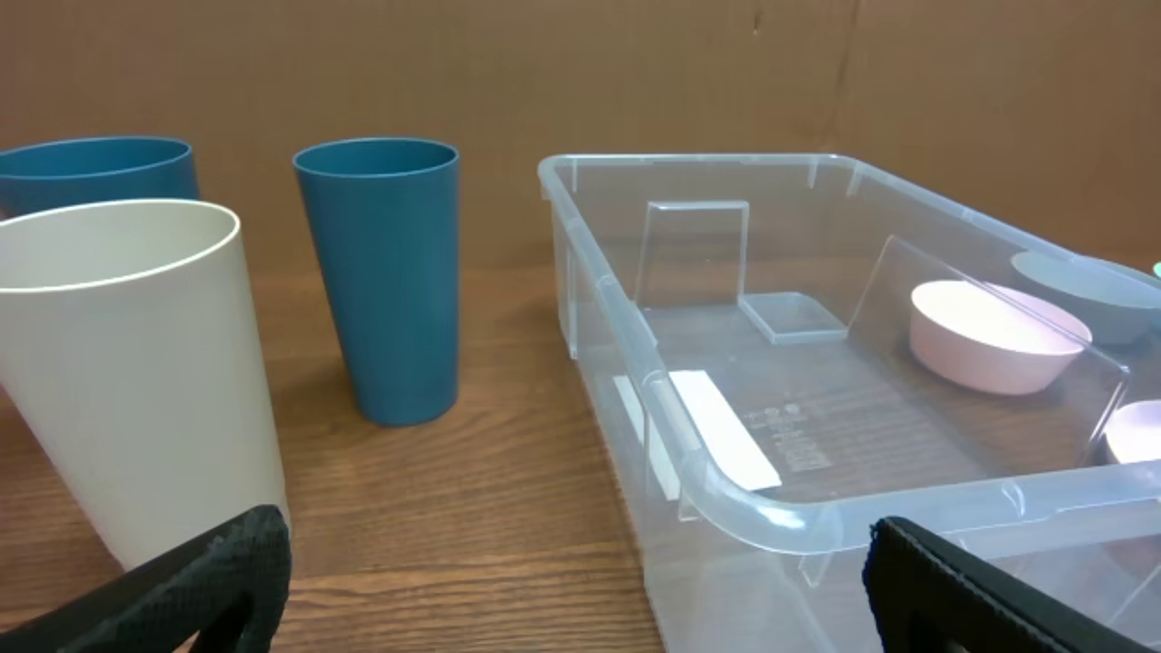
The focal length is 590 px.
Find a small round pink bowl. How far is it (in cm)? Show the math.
Location: (985, 345)
Endpoints: (911, 318), (1073, 359)
Apparent span = sqrt((1073 - 911)^2 + (359 - 318)^2) = 167 px
True span: about 11.1 cm
Distance = focal length * true span / apparent span = 590 * 11.1 / 167 = 39.2 cm
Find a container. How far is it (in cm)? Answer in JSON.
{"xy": [748, 262], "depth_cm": 52.6}
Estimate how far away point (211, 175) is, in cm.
52.7
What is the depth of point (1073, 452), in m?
0.325
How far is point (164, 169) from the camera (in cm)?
29.6
